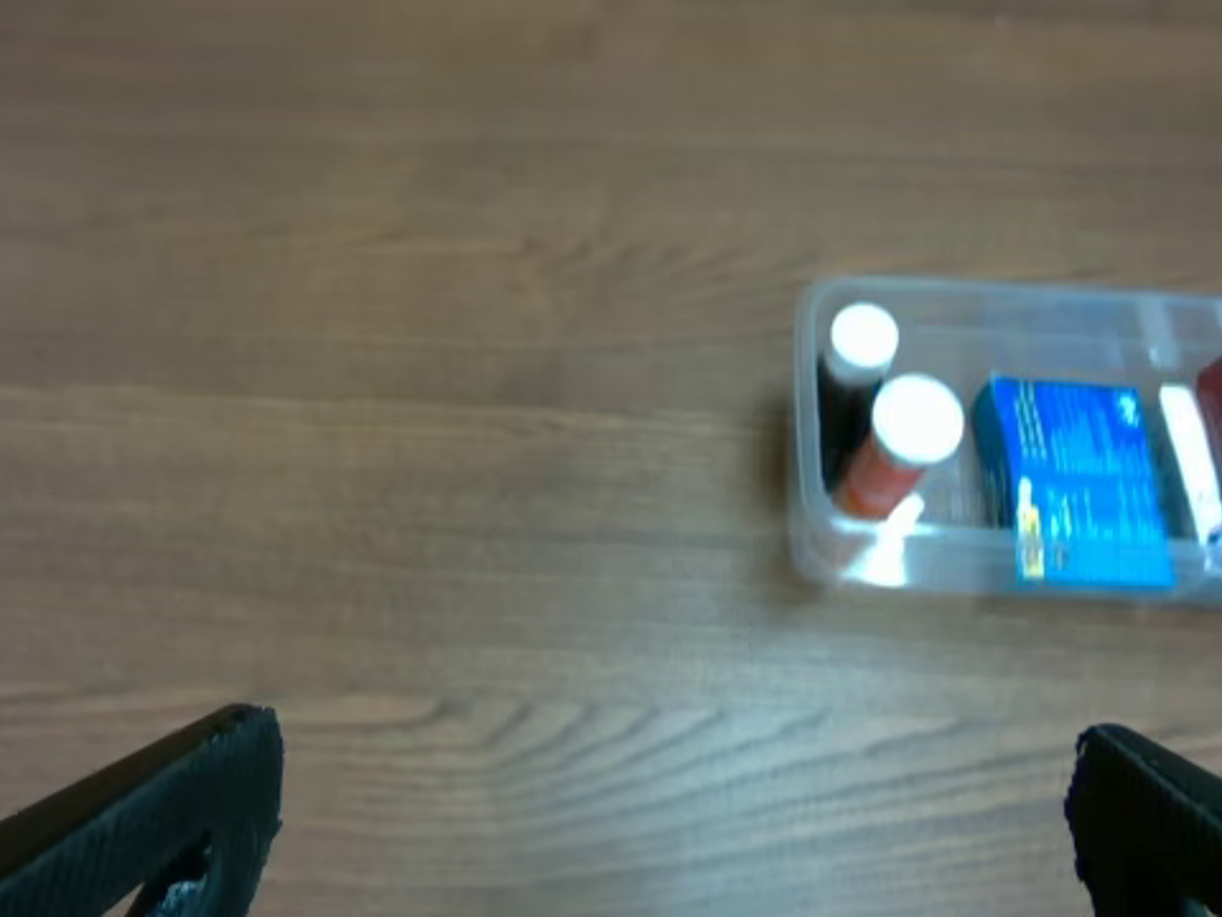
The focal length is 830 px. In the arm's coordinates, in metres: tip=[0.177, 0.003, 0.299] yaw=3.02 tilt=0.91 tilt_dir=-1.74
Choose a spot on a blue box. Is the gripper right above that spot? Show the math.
Blue box: pixel (1062, 441)
Going straight down, the gripper lands at: (628, 832)
Error right in the picture ≈ 0.220 m
Error up in the picture ≈ 0.186 m
Picture right, in the arm's axes = (cos(yaw), sin(yaw)) = (cos(3.02), sin(3.02)) = (-0.993, 0.121)
Picture up, in the arm's axes = (-sin(yaw), cos(yaw)) = (-0.121, -0.993)
Move = error right × picture right + error up × picture up = 0.220 × (-0.993, 0.121) + 0.186 × (-0.121, -0.993) = (-0.241, -0.158) m
Goal = tip + move = (0.177, 0.003) + (-0.241, -0.158) = (-0.064, -0.155) m
Distance to move = √((-0.241)² + (-0.158)²) = 0.288 m
Lined up (within 0.02 m)? 0.288 ≥ 0.02, so no
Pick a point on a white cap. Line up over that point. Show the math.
White cap: pixel (864, 334)
Going straight down, the gripper lands at: (628, 832)
Error right in the picture ≈ 0.094 m
Error up in the picture ≈ 0.193 m
Picture right, in the arm's axes = (cos(yaw), sin(yaw)) = (cos(3.02), sin(3.02)) = (-0.993, 0.121)
Picture up, in the arm's axes = (-sin(yaw), cos(yaw)) = (-0.121, -0.993)
Move = error right × picture right + error up × picture up = 0.094 × (-0.993, 0.121) + 0.193 × (-0.121, -0.993) = (-0.117, -0.180) m
Goal = tip + move = (0.177, 0.003) + (-0.117, -0.180) = (0.060, -0.177) m
Distance to move = √((-0.117)² + (-0.180)²) = 0.215 m
Lined up before moving (within 0.02 m)? 0.215 ≥ 0.02, so no
